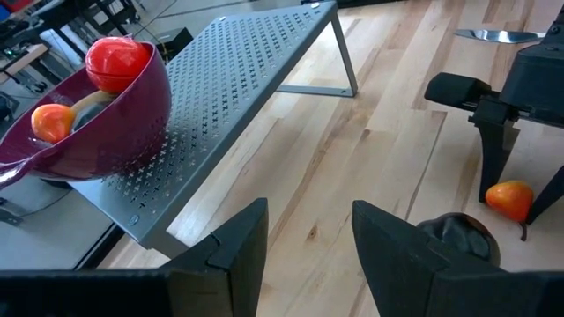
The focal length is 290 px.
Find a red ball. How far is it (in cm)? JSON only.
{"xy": [118, 56], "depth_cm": 24.2}
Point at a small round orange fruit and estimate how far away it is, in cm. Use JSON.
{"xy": [54, 115], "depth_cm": 22.8}
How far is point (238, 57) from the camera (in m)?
0.325
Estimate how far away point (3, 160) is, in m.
0.213
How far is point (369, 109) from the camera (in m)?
0.387
